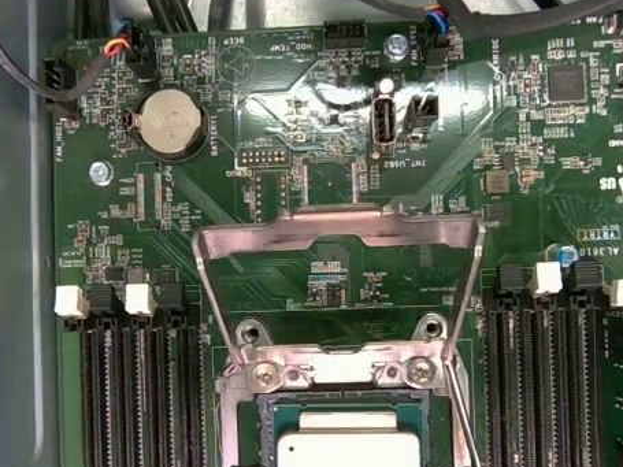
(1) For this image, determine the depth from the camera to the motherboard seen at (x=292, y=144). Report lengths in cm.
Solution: 17.2 centimeters.
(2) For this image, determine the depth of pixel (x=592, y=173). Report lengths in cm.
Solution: 16.6 centimeters.
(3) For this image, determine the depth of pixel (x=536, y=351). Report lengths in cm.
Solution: 15.8 centimeters.
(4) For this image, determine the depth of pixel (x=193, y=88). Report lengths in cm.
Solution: 17.6 centimeters.
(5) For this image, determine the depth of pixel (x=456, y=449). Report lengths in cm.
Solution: 15.9 centimeters.
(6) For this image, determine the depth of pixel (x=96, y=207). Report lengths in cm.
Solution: 17.3 centimeters.
